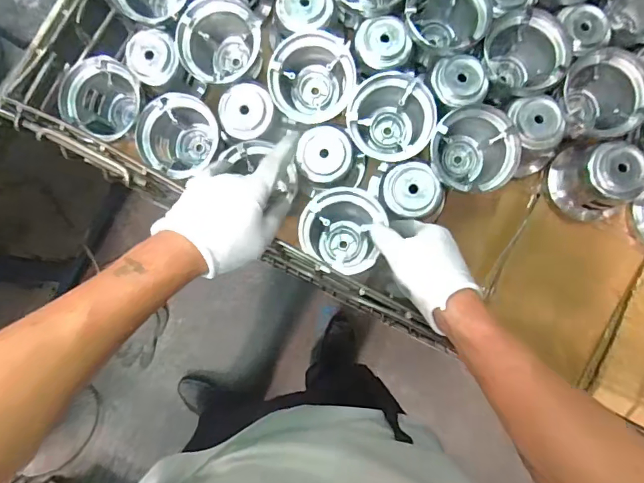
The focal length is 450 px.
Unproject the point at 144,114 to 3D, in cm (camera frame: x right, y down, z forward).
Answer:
(-19.7, -14.1, 50.0)

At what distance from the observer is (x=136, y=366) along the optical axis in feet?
4.171

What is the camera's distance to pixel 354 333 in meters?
1.292

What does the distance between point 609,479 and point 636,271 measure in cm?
32.2

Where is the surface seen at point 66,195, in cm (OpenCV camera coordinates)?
(-59.1, -10.5, 104.1)

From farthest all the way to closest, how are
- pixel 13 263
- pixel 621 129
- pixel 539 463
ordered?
pixel 13 263, pixel 621 129, pixel 539 463

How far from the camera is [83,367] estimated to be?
306 millimetres

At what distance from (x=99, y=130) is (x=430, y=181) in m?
0.404

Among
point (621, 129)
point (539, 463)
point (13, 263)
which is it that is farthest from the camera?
point (13, 263)

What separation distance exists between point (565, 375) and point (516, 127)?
11.83 inches

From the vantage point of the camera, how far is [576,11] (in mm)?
491

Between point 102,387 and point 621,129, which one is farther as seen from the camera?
point 102,387

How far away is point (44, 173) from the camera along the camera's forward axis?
0.977m

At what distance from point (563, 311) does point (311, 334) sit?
0.813 m

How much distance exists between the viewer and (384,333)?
126.2 centimetres

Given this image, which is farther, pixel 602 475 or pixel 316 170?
pixel 316 170

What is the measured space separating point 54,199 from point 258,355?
65.3cm

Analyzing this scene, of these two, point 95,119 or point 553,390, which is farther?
point 95,119

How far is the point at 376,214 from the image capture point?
19.12 inches

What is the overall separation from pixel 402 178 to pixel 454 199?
0.301 feet

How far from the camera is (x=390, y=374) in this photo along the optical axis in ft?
4.096

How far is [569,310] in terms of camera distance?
0.549 m

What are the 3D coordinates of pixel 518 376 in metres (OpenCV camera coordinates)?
(0.153, 0.105, 0.351)
